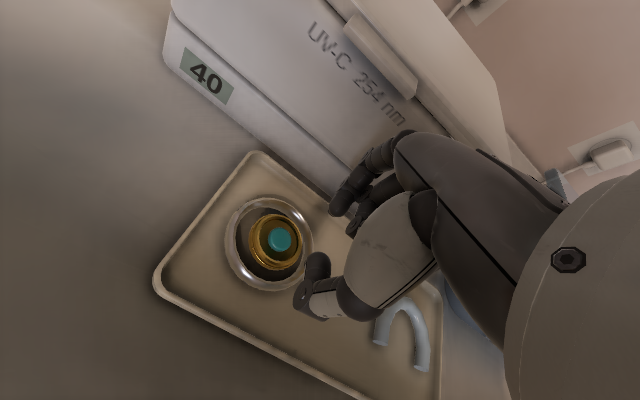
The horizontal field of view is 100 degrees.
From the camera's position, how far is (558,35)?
35.3 cm

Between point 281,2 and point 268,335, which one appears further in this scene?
point 268,335

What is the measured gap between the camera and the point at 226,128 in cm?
21.3

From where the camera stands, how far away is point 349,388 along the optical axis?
17.7 cm

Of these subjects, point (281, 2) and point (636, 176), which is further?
point (281, 2)

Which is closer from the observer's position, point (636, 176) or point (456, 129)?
point (636, 176)

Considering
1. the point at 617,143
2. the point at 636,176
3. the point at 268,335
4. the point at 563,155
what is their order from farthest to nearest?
the point at 563,155, the point at 617,143, the point at 268,335, the point at 636,176

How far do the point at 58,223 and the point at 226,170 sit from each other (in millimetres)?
96

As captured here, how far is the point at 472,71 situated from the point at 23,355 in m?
0.323

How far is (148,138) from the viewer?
17.5 centimetres

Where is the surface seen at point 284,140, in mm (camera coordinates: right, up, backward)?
(-29, 48, -217)

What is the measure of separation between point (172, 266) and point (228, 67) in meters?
0.136

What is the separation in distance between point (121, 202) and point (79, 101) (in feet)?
0.222

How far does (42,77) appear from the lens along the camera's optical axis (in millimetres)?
153

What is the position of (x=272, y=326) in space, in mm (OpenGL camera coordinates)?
(-31, -82, -173)

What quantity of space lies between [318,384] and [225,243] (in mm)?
113

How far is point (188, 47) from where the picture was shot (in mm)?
183

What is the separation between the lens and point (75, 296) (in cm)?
12.7

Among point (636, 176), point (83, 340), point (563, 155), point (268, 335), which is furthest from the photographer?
point (563, 155)

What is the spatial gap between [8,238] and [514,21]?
53.1 cm

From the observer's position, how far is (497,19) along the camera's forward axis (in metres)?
0.361

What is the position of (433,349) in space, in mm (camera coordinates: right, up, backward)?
(105, -139, -248)

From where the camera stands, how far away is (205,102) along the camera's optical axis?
21.1 centimetres
